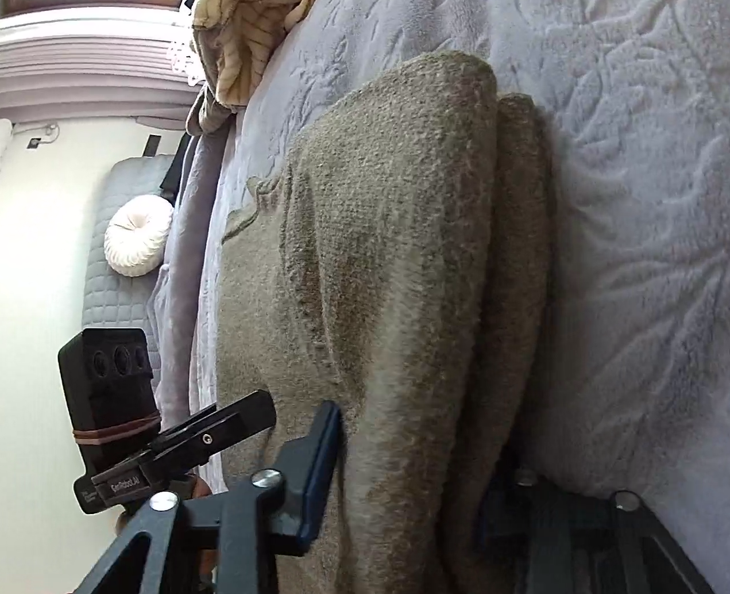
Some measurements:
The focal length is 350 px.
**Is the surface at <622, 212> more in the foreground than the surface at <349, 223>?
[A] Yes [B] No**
[A]

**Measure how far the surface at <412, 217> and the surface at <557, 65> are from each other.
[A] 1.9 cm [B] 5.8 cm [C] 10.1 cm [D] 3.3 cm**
[B]

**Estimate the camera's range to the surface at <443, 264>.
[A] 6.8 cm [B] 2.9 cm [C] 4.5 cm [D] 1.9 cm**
[A]

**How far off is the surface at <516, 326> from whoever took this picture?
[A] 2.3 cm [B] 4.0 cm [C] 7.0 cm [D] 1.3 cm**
[C]

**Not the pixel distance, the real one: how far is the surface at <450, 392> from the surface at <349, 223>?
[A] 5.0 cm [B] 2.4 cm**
[A]

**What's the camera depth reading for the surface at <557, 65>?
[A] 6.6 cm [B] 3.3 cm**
[A]

